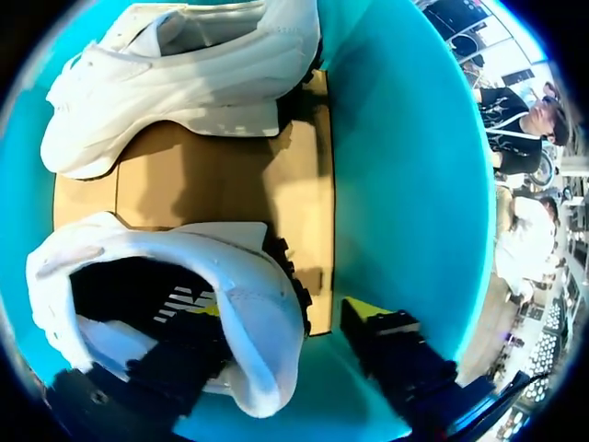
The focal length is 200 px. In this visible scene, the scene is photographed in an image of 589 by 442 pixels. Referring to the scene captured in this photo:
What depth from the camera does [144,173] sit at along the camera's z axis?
13.2 cm

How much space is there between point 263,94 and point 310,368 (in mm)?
201

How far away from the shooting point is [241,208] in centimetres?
15.4

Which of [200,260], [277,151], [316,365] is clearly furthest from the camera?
[277,151]

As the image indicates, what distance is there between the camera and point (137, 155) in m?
0.13

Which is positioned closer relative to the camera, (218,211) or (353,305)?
(353,305)

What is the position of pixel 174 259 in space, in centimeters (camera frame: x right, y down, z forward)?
(-5.1, 1.5, 7.2)

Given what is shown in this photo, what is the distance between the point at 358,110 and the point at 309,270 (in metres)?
0.14

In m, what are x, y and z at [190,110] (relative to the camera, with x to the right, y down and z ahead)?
(-0.073, -0.082, 0.108)

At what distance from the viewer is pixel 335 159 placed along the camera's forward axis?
0.17 metres

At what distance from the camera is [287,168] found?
6.31 inches

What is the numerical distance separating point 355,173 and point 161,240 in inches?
5.08

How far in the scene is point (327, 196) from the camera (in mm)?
168

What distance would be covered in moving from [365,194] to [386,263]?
4.8cm

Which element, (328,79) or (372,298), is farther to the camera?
(328,79)

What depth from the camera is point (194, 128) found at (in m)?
0.13

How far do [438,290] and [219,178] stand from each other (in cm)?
16.4

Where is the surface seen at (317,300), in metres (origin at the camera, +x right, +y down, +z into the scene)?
(0.023, 0.069, 0.169)

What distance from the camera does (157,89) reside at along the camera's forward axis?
65mm

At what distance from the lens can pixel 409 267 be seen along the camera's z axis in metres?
0.08

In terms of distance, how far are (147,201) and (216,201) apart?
0.219 feet

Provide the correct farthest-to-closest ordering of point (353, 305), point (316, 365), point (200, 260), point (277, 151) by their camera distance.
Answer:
point (277, 151)
point (316, 365)
point (353, 305)
point (200, 260)

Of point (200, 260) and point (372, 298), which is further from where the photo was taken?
point (372, 298)
